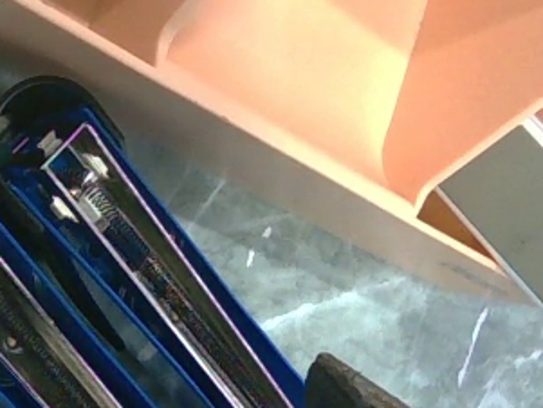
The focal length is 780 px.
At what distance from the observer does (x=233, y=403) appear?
0.617 ft

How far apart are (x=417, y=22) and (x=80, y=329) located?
117 mm

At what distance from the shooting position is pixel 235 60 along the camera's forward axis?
0.174 m

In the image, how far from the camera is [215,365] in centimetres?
18.3

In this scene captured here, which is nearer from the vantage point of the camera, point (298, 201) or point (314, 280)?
point (298, 201)

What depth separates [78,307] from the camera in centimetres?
16.9

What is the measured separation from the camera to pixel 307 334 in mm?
230

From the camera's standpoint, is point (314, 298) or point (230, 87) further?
point (314, 298)

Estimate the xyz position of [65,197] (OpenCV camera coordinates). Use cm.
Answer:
(-4.0, -0.1, 14.7)

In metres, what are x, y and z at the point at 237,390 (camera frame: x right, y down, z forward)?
(-0.009, 0.045, 0.187)

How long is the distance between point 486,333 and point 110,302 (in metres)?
0.167

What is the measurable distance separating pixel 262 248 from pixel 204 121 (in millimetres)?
65

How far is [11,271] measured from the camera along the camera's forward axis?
0.145 meters

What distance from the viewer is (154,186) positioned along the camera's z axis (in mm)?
192

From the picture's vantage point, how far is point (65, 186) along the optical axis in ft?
0.487

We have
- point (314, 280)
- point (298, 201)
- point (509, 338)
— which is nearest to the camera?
point (298, 201)

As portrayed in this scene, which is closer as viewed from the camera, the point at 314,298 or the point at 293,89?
the point at 293,89

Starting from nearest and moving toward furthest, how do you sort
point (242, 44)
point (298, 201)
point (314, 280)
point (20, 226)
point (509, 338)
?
point (20, 226)
point (242, 44)
point (298, 201)
point (314, 280)
point (509, 338)

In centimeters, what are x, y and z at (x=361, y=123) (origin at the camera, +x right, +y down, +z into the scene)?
(2.1, -1.9, 20.0)

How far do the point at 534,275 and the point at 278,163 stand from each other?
7.9 centimetres

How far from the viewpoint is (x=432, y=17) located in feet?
0.683

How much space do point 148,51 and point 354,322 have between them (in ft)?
0.425

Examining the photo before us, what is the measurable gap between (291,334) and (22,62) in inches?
4.44
